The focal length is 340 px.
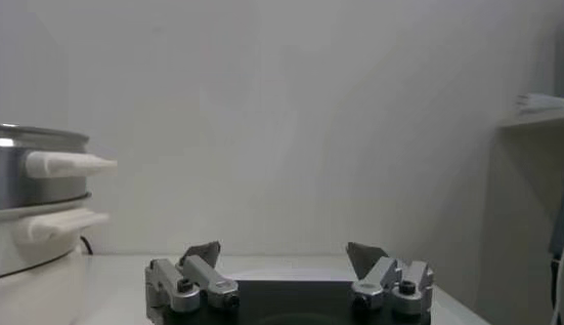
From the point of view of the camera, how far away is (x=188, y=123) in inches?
26.89

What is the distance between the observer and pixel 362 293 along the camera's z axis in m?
0.147

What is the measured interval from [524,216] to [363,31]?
1.805 ft

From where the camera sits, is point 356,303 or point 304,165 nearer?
point 356,303

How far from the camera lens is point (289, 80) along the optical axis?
0.698 m

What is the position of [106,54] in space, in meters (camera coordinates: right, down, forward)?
(-0.355, -0.218, 0.666)

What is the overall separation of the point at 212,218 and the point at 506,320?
0.706 m

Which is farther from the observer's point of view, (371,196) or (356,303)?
(371,196)

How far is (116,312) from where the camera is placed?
417 mm

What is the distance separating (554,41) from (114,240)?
104.1 cm

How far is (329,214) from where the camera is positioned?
715 mm

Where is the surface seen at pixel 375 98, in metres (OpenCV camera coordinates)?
(0.196, -0.134, 0.719)

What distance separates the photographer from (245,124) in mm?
692

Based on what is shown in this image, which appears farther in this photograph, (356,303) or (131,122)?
(131,122)

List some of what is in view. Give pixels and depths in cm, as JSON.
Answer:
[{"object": "shelf", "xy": [550, 116], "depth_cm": 64.0}]

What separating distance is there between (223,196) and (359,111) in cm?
33.6

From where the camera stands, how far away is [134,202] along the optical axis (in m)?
0.676

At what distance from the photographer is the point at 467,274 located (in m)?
0.757
